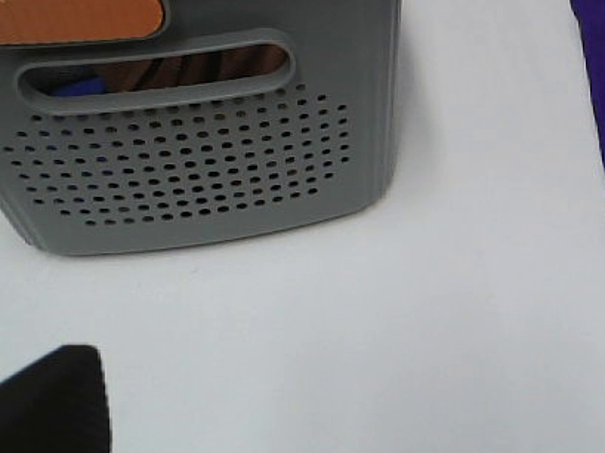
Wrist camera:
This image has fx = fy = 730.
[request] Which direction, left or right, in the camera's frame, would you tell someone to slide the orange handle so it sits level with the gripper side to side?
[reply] right
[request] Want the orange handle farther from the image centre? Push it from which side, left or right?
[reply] right
